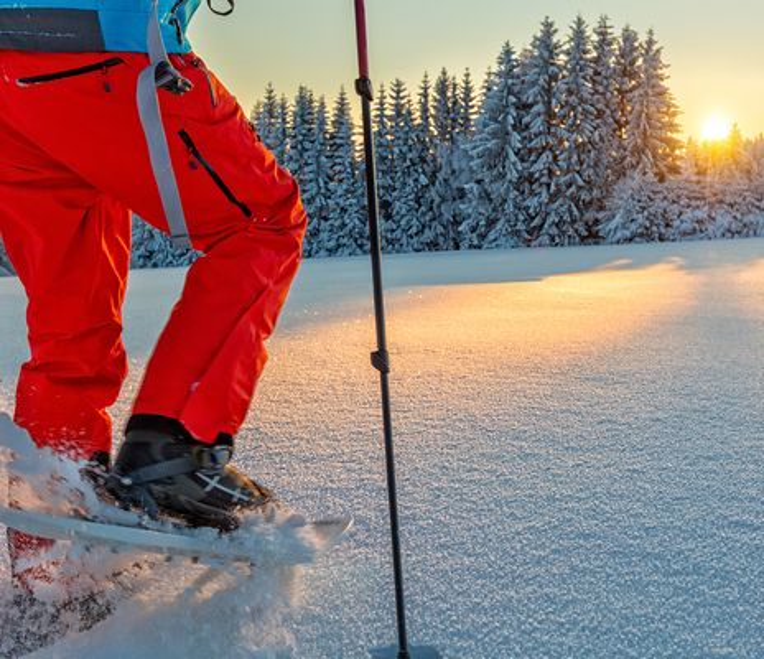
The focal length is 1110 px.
Find the bigger object: the pocket zipper at pixel column 71, row 73 or the black boot at pixel column 181, row 475.
the black boot
Depth to the black boot at pixel column 181, row 475, please. Use metres.
1.93 metres
From where this photo was taken, how far away is the pocket zipper at pixel column 71, row 73? Use metres.
1.92 metres
